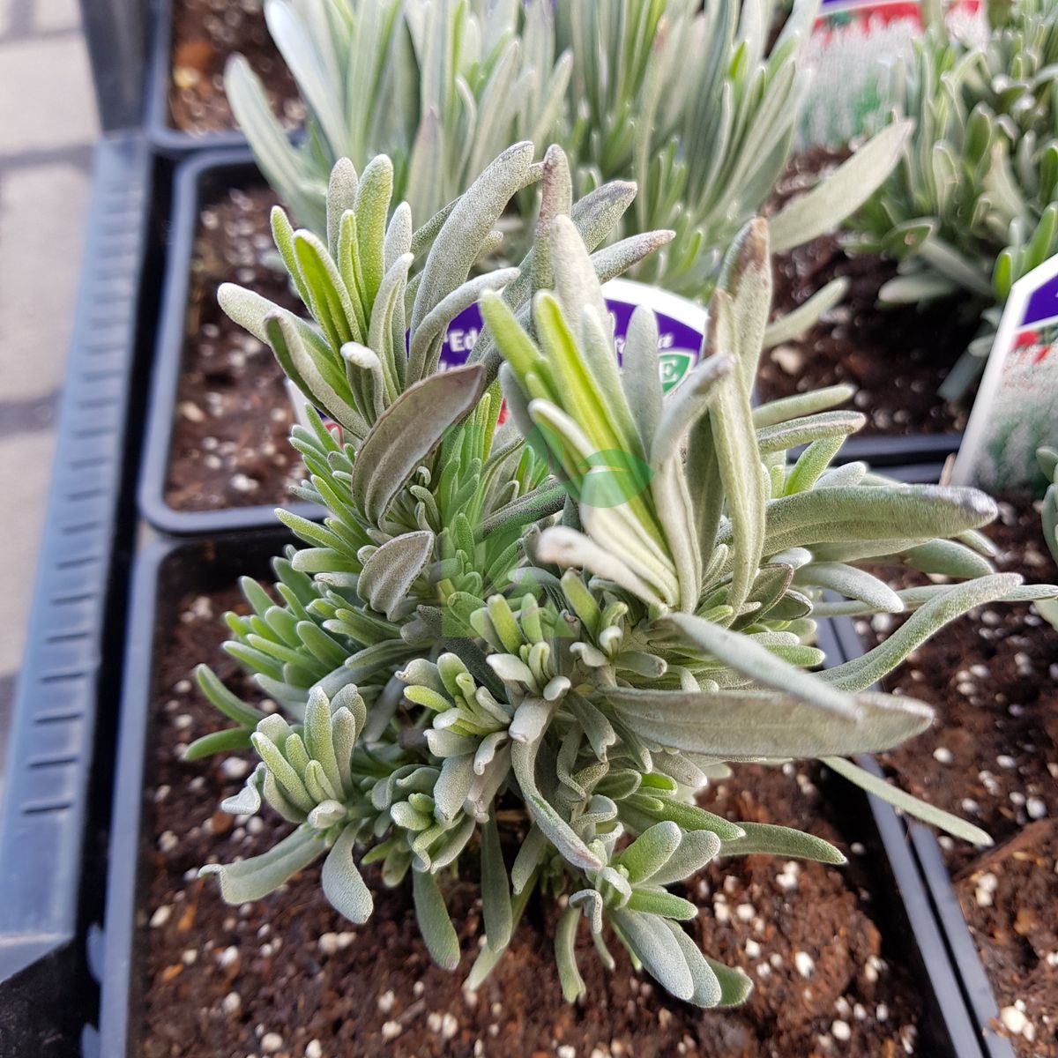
### Please report the distance between the lens and the plant label tag at (x=619, y=305). In centimetres, please. Leave out the unit.
22.5

### From where this photo was taken, how far away is the black plastic pot at (x=170, y=350) in centimetres? Leave out the unit.
28.6

